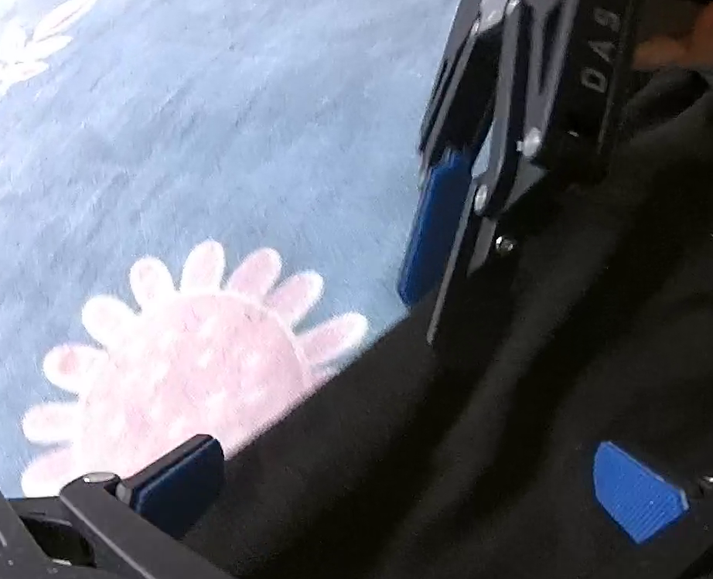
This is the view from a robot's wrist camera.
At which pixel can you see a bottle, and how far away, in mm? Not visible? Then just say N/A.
N/A
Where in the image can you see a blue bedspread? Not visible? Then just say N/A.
(32, 132)
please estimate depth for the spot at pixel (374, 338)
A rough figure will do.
The scene depth at the spot at pixel (374, 338) is 223 mm.
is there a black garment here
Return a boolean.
true
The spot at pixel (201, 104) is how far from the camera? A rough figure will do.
The spot at pixel (201, 104) lies at roughly 309 mm from the camera.
